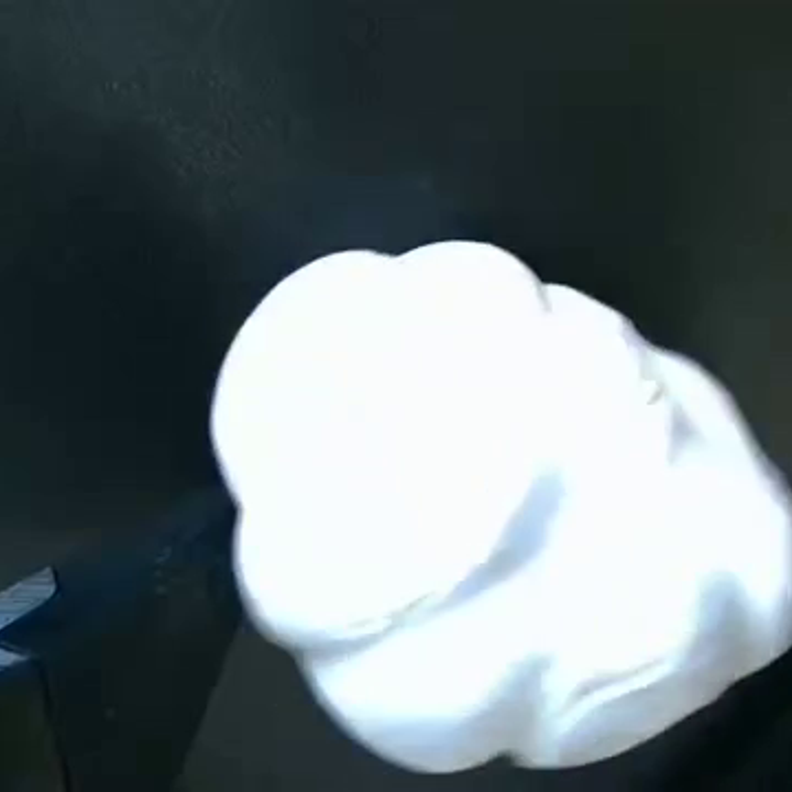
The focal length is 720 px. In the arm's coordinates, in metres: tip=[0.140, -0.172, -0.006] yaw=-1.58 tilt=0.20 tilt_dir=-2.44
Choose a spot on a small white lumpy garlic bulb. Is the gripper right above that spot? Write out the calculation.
Small white lumpy garlic bulb: pixel (498, 507)
Where the gripper would land: (519, 519)
Offset right in the image: about -0.007 m
Offset up in the image: about 0.018 m
Image right, in the arm's axes = (cos(yaw), sin(yaw)) = (cos(-1.58), sin(-1.58)) = (-0.009, -1.000)
Image up, in the arm's axes = (-sin(yaw), cos(yaw)) = (1.000, -0.009)
Move = offset right * image right + offset up * image up = -0.007 * (-0.009, -1.000) + 0.018 * (1.000, -0.009) = (0.018, 0.007) m
New position = tip + move = (0.140, -0.172) + (0.018, 0.007) = (0.158, -0.165) m
Distance to move = sqrt(0.018^2 + 0.007^2) = 0.019 m
Lined up (within 0.02 m)? 0.019 < 0.02, so yes
